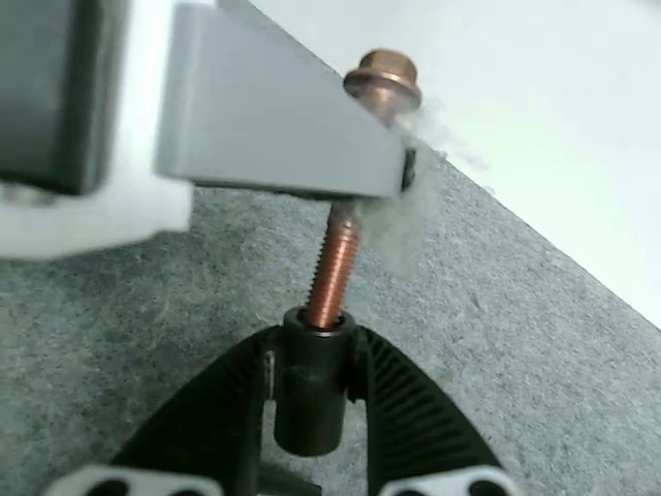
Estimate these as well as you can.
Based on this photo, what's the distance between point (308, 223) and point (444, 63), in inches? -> Roughly 10.1 in.
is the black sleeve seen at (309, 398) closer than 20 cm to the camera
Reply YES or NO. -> YES.
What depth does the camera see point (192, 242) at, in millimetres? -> Roughly 269 mm.
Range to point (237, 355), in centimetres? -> Roughly 10.9 cm.
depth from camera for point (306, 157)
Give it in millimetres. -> Roughly 79 mm.
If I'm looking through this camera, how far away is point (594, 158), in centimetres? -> Roughly 41.1 cm.
